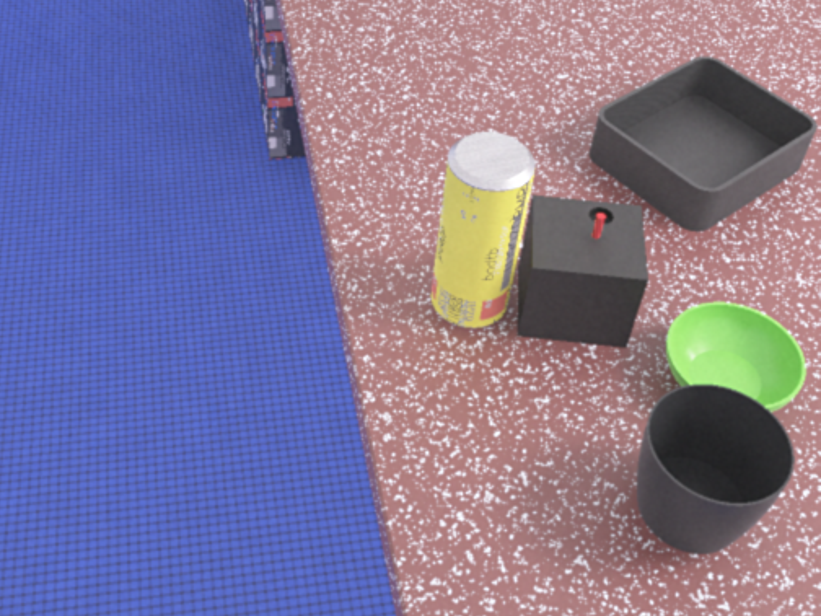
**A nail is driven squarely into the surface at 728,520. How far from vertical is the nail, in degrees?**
86

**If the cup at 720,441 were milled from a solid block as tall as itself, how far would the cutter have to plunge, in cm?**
6.2

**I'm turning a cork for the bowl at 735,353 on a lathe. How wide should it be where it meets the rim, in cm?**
8.3

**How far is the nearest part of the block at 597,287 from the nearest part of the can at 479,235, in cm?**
0.7

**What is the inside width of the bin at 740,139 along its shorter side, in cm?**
11.1

